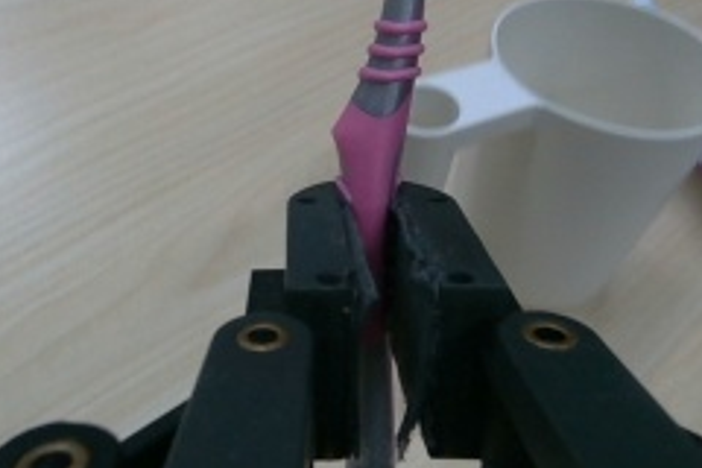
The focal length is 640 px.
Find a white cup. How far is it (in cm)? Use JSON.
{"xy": [577, 121], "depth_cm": 17.8}
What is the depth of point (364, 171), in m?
0.092
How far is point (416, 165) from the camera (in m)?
0.189
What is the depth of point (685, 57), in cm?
21.5
